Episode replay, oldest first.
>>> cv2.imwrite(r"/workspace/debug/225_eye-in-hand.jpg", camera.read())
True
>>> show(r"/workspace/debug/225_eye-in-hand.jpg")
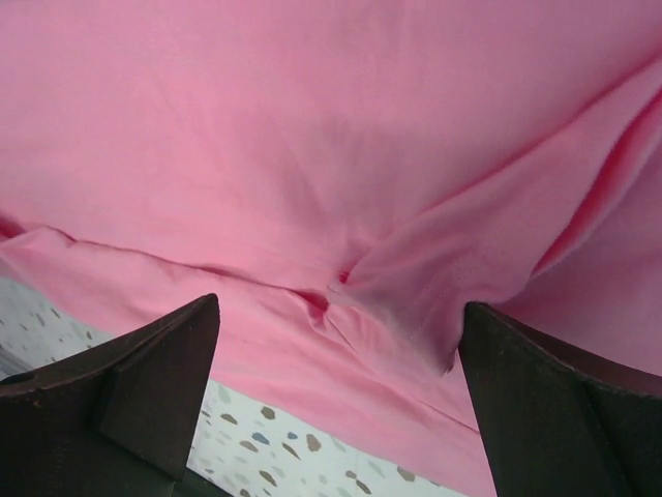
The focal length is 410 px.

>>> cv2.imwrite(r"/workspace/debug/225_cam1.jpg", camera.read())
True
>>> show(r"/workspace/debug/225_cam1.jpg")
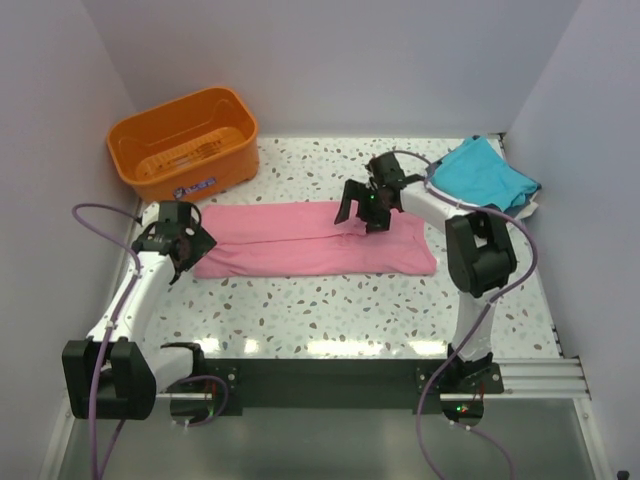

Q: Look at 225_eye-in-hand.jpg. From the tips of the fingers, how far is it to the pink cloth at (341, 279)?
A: About 1.5 in.
